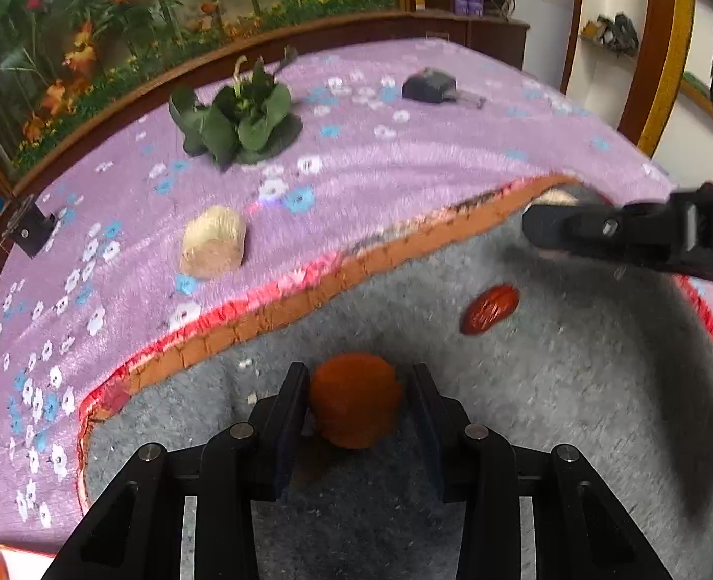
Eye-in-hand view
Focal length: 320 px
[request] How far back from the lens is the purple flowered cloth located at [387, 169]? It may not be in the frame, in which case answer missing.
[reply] Approximately 21.9 cm.
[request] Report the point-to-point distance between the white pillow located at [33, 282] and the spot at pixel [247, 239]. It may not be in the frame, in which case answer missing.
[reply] missing
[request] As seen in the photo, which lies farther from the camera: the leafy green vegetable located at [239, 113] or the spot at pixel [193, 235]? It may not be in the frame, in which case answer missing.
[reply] The leafy green vegetable located at [239, 113].
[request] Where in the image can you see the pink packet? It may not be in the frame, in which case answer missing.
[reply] missing
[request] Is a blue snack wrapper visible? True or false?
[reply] False.
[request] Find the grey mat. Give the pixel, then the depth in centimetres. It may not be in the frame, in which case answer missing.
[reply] [566, 399], 11.6 cm
